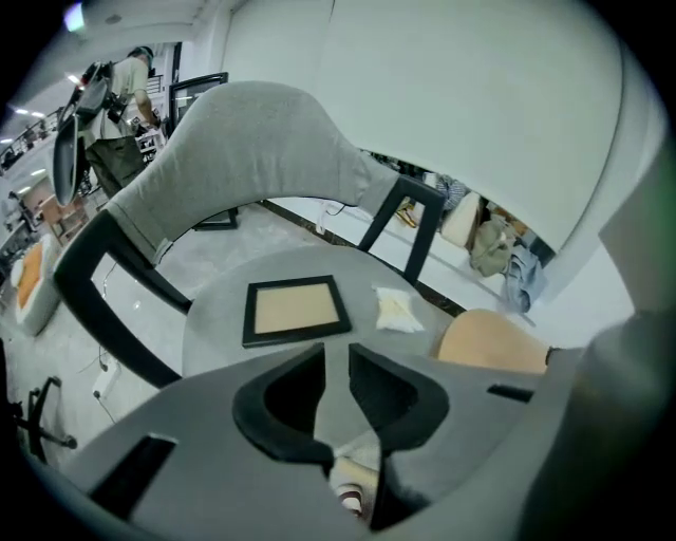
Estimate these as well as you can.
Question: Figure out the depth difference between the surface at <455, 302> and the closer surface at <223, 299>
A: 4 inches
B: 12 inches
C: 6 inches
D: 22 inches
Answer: D

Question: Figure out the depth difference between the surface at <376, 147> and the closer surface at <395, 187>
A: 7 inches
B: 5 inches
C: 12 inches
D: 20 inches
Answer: D

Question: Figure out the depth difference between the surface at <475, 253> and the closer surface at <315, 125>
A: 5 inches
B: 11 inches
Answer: B

